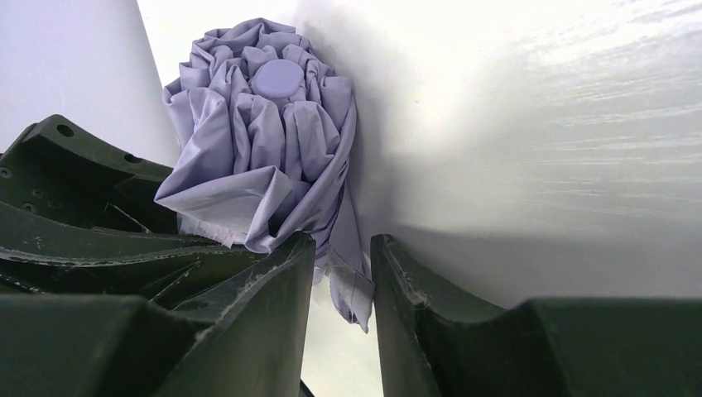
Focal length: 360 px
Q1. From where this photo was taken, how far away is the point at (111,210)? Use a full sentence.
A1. The camera's distance to the point at (111,210) comes out to 20.3 cm.

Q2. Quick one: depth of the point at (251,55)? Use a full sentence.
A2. The point at (251,55) sits 13.3 cm from the camera.

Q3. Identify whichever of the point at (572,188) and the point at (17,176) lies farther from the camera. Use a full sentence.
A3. Comparing the point at (17,176) and the point at (572,188), the more distant object is the point at (17,176).

